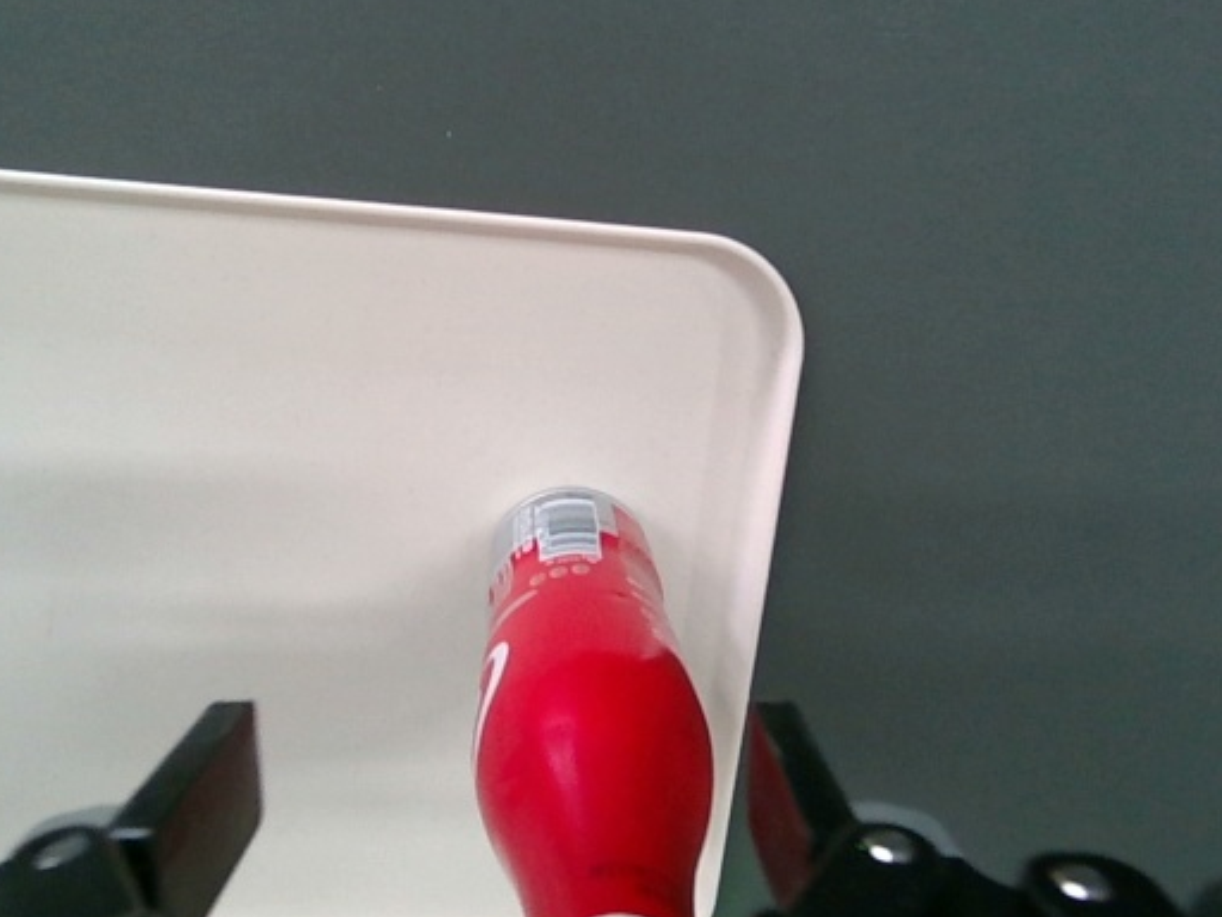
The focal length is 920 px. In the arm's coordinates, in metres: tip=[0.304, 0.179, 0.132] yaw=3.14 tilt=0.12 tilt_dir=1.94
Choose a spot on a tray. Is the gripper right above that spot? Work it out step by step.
Tray: pixel (139, 454)
Where the gripper would land: (501, 472)
Error right in the picture ≈ -0.113 m
Error up in the picture ≈ 0.010 m
Picture right, in the arm's axes = (cos(yaw), sin(yaw)) = (cos(3.14), sin(3.14)) = (-1.000, 0.002)
Picture up, in the arm's axes = (-sin(yaw), cos(yaw)) = (-0.002, -1.000)
Move = error right × picture right + error up × picture up = -0.113 × (-1.000, 0.002) + 0.010 × (-0.002, -1.000) = (0.113, -0.010) m
New position = tip + move = (0.304, 0.179) + (0.113, -0.010) = (0.417, 0.169) m
Length of the move = √(0.113² + (-0.010)²) = 0.113 m
Lined up (within 0.02 m)? 0.113 ≥ 0.02, so no
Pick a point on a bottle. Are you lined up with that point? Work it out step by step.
Bottle: pixel (595, 765)
Where the gripper would land: (501, 472)
Error right in the picture ≈ 0.017 m
Error up in the picture ≈ -0.008 m
Picture right, in the arm's axes = (cos(yaw), sin(yaw)) = (cos(3.14), sin(3.14)) = (-1.000, 0.002)
Picture up, in the arm's axes = (-sin(yaw), cos(yaw)) = (-0.002, -1.000)
Move = error right × picture right + error up × picture up = 0.017 × (-1.000, 0.002) + (-0.008) × (-0.002, -1.000) = (-0.017, 0.008) m
New position = tip + move = (0.304, 0.179) + (-0.017, 0.008) = (0.287, 0.187) m
Length of the move = √((-0.017)² + 0.008²) = 0.019 m
Lined up (within 0.02 m)? 0.019 < 0.02, so yes
